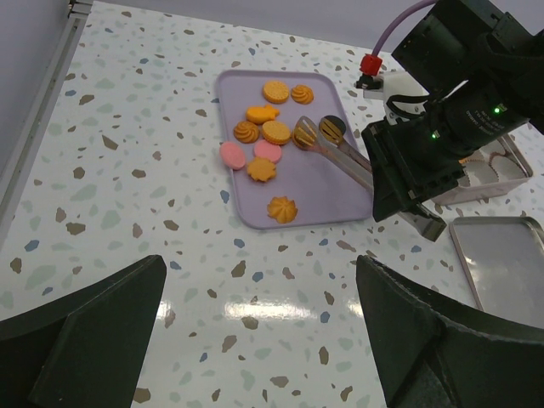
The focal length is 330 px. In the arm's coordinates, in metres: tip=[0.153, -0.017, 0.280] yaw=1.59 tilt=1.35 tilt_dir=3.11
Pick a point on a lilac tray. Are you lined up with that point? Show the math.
Lilac tray: pixel (327, 197)
Going straight down, the gripper lands at: (220, 340)
Error right in the image ≈ 0.147 m
Error up in the image ≈ 0.208 m
Image right, in the arm's axes = (cos(yaw), sin(yaw)) = (cos(1.59), sin(1.59)) = (-0.019, 1.000)
Image up, in the arm's axes = (-sin(yaw), cos(yaw)) = (-1.000, -0.019)
Move = error right × image right + error up × image up = 0.147 × (-0.019, 1.000) + 0.208 × (-1.000, -0.019) = (-0.211, 0.143) m
Goal = tip + move = (0.153, -0.017) + (-0.211, 0.143) = (-0.058, 0.126) m
Distance to move = √((-0.211)² + 0.143²) = 0.255 m
Lined up (within 0.02 m)? 0.255 ≥ 0.02, so no
